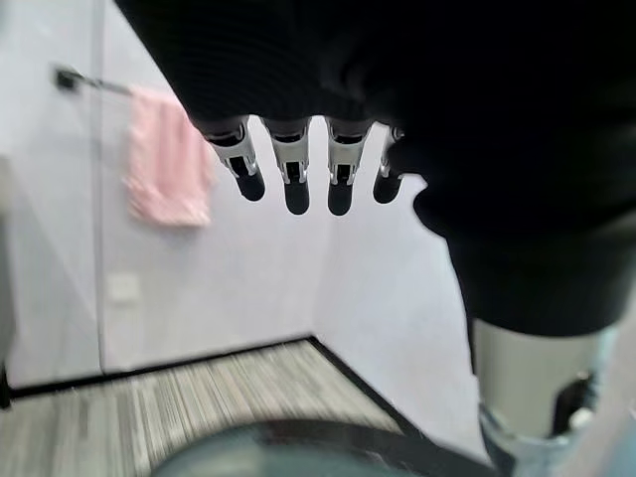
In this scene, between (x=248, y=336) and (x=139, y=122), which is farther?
(x=248, y=336)

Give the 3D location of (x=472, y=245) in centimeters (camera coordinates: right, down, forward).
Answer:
(3.0, -0.2, 6.3)

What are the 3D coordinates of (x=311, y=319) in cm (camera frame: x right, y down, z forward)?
(-6.1, 28.2, 138.6)

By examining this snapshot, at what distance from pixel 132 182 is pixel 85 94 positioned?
22.2 centimetres

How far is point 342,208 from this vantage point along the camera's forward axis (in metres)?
0.200

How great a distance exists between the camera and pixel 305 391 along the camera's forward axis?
1.076 m

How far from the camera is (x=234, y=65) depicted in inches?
2.63

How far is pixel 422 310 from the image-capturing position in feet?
3.020

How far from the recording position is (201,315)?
107.3cm

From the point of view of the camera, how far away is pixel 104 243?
859 mm

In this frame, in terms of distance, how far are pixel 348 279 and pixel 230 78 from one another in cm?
114.9

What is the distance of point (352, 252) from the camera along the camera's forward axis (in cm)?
119.0

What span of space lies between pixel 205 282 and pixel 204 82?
1.054 meters

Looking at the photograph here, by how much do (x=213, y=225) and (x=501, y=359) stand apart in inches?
40.54

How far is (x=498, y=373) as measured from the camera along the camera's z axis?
0.250ft

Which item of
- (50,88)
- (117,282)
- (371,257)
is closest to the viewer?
(50,88)

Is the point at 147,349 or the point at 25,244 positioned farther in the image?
the point at 147,349
